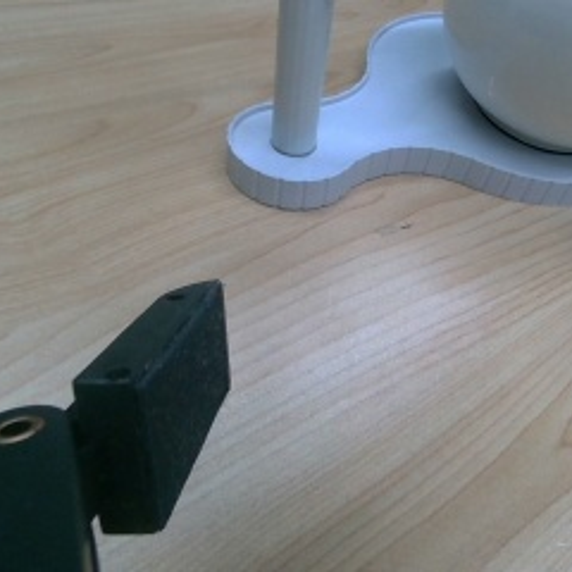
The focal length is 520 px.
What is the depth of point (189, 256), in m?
0.199
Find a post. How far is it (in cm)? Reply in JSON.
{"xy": [296, 72], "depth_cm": 19.8}
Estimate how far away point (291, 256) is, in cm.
20.9
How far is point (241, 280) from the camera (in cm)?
19.7
